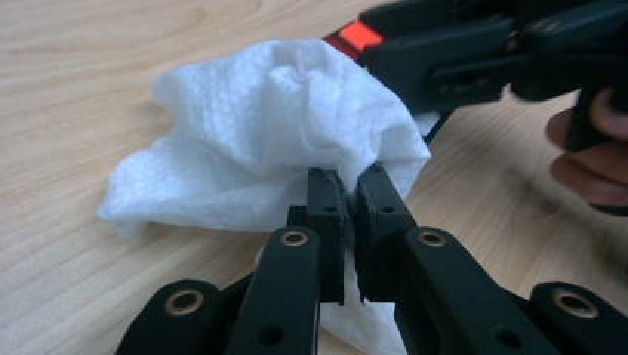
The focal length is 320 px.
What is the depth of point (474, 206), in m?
0.18
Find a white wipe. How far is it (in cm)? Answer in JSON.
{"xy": [280, 110], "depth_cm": 9.0}
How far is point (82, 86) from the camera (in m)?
0.15
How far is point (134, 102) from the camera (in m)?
0.15
